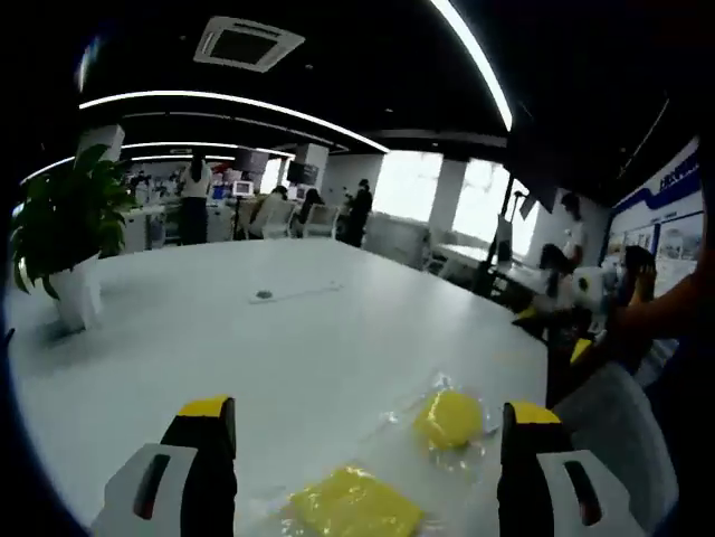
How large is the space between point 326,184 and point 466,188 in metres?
3.80

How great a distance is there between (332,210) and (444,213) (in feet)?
8.78

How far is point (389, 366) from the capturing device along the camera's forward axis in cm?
36.4

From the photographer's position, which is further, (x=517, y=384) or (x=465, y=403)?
(x=517, y=384)

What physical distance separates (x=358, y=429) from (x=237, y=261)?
0.65m

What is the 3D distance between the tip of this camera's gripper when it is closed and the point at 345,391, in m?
0.19

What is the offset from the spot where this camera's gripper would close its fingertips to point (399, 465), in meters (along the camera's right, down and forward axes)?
(0.034, 0.131, 0.074)

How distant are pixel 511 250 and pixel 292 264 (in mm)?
1053

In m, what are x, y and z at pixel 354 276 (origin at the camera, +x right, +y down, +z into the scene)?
(-0.048, -0.047, 0.751)

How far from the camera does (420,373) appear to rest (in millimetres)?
360

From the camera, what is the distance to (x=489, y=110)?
91.31 inches

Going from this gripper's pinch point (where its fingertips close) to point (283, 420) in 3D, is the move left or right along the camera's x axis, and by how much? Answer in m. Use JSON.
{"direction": "left", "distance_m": 0.095}

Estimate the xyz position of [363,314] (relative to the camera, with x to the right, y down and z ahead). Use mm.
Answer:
(-13, 50, 518)

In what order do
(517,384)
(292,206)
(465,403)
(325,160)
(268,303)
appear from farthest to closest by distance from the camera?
(325,160)
(292,206)
(268,303)
(517,384)
(465,403)

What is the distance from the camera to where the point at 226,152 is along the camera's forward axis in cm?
498.3

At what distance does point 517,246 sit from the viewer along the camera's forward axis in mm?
3658

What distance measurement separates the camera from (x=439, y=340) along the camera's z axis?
0.47m

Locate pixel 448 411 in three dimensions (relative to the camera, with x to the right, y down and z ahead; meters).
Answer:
(0.089, 0.135, 0.234)

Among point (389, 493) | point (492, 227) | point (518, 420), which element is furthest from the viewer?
point (492, 227)

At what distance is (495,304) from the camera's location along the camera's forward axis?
0.79 m

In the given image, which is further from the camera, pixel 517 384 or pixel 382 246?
pixel 382 246

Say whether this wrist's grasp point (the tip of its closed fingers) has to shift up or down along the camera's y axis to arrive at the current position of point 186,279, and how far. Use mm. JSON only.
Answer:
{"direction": "up", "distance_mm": 83}

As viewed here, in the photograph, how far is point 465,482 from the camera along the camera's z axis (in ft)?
0.58

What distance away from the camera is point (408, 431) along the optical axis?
246 mm

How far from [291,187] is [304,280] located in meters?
3.29

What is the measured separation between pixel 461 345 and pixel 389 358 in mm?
185

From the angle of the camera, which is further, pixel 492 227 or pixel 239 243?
pixel 492 227
